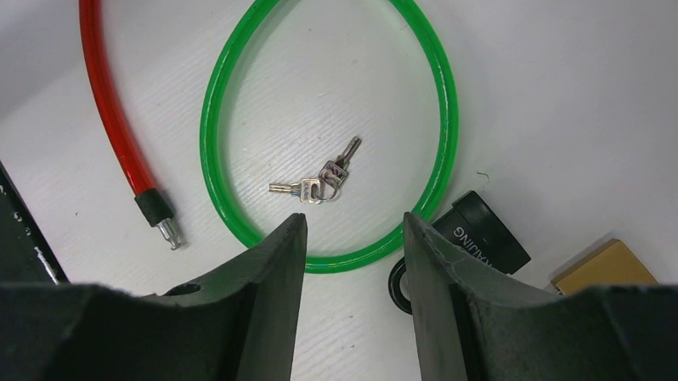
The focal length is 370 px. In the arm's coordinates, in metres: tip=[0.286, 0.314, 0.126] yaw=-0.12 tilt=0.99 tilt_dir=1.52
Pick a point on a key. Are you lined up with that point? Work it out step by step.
Key: pixel (306, 190)
Where the gripper would land, going straight down: (371, 217)
Offset right in the picture ≈ -0.048 m
Offset up in the picture ≈ 0.019 m
Picture right, in the arm's axes = (cos(yaw), sin(yaw)) = (cos(-0.12), sin(-0.12)) = (0.993, -0.120)
Picture up, in the arm's axes = (-sin(yaw), cos(yaw)) = (0.120, 0.993)
Move = offset right × picture right + offset up × picture up = -0.048 × (0.993, -0.120) + 0.019 × (0.120, 0.993) = (-0.045, 0.025) m
Target = tip + move = (0.286, 0.314) + (-0.045, 0.025) = (0.241, 0.339) m
Length of the move = √((-0.045)² + 0.025²) = 0.051 m
Lined up (within 0.02 m)? 0.051 ≥ 0.02, so no
